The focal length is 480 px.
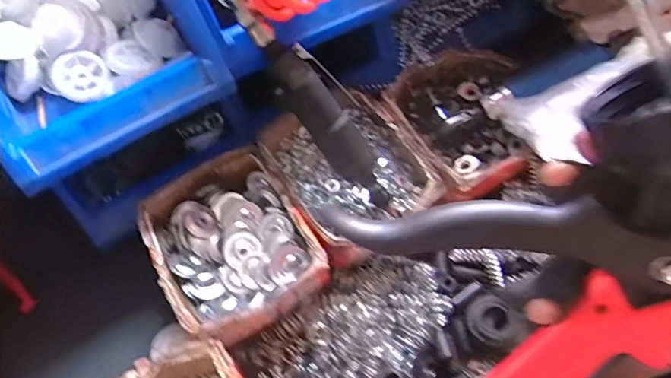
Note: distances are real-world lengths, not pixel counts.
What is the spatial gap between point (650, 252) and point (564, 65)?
0.35 metres

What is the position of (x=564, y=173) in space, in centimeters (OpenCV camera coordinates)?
(9.6, -0.6, 20.6)

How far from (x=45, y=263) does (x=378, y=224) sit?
1.604 feet

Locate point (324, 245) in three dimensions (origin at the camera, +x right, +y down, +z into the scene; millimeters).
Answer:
(-10, 51, 436)

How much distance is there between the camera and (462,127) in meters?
0.51

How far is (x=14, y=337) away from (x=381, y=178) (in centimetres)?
43.6

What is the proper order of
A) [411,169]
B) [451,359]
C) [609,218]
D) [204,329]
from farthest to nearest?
[411,169] → [451,359] → [204,329] → [609,218]

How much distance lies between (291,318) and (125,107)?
240 mm

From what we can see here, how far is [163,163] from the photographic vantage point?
20.62 inches

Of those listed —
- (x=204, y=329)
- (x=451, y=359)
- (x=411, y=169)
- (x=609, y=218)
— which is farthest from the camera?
(x=411, y=169)

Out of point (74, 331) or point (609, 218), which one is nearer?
point (609, 218)

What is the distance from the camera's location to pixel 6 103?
1.381 feet

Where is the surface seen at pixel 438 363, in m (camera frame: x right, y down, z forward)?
(0.092, 0.158, 0.439)

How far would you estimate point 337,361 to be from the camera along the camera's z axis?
0.45 metres

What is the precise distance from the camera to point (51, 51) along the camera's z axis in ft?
1.50

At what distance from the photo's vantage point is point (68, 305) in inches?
21.66

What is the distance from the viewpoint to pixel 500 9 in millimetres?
606

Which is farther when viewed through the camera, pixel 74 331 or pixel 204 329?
pixel 74 331

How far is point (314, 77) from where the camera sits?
1.414ft

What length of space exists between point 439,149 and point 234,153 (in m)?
0.21

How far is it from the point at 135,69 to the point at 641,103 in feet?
1.29

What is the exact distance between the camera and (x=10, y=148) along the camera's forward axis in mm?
364

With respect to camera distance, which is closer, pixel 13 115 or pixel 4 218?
pixel 13 115
